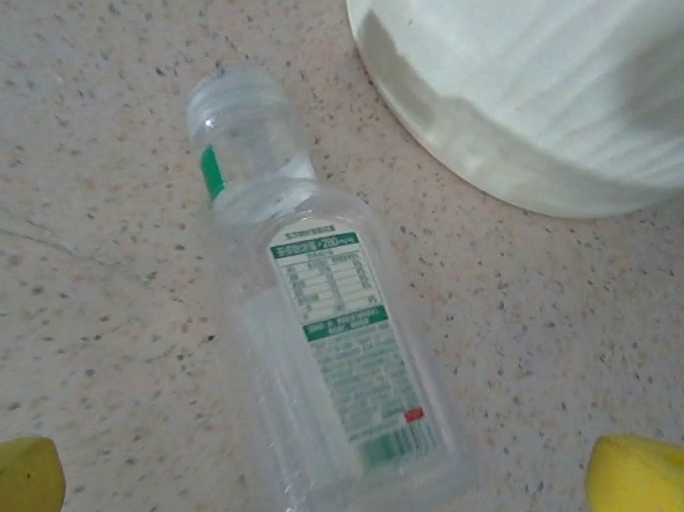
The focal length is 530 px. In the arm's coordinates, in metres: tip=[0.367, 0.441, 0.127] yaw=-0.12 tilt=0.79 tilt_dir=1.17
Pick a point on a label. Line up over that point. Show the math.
Label: at (332, 289)
Going straight down, the gripper lands at: (262, 449)
Error right in the picture ≈ 0.018 m
Error up in the picture ≈ 0.045 m
Picture right, in the arm's axes = (cos(yaw), sin(yaw)) = (cos(-0.12), sin(-0.12)) = (0.993, -0.120)
Picture up, in the arm's axes = (-sin(yaw), cos(yaw)) = (0.120, 0.993)
Move = error right × picture right + error up × picture up = 0.018 × (0.993, -0.120) + 0.045 × (0.120, 0.993) = (0.023, 0.043) m
Target = tip + move = (0.367, 0.441) + (0.023, 0.043) = (0.390, 0.484) m
Distance to move = √(0.023² + 0.043²) = 0.049 m
Already lined up (within 0.02 m)? 0.049 ≥ 0.02, so no
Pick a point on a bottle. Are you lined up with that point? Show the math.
Bottle: at (359, 440)
Going straight down, the gripper lands at: (262, 449)
Error right in the picture ≈ 0.023 m
Error up in the picture ≈ 0.003 m
Picture right, in the arm's axes = (cos(yaw), sin(yaw)) = (cos(-0.12), sin(-0.12)) = (0.993, -0.120)
Picture up, in the arm's axes = (-sin(yaw), cos(yaw)) = (0.120, 0.993)
Move = error right × picture right + error up × picture up = 0.023 × (0.993, -0.120) + 0.003 × (0.120, 0.993) = (0.023, 0.000) m
Target = tip + move = (0.367, 0.441) + (0.023, 0.000) = (0.390, 0.441) m
Distance to move = √(0.023² + 0.000²) = 0.023 m
Lined up (within 0.02 m)? 0.023 ≥ 0.02, so no
